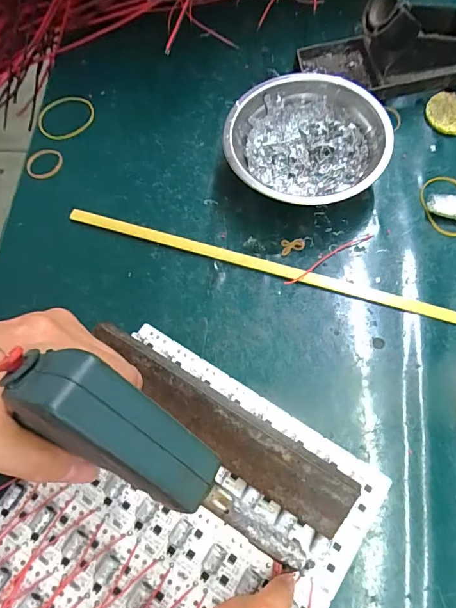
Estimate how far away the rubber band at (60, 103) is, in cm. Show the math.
Opposite edges: (37, 118), (94, 118)
Actual size ≈ 5.2 cm
Size in the image = 94 - 37 = 57 px
Focal length ≈ 410 px
Depth = focal length * actual size / size in the image = 410 * 5.2 / 57 = 37.4 cm
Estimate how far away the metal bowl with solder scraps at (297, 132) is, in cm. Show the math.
Opposite edges: (222, 139), (393, 139)
Actual size ≈ 14.0 cm
Size in the image = 393 - 222 = 171 px
Depth = focal length * actual size / size in the image = 410 * 14.0 / 171 = 33.6 cm
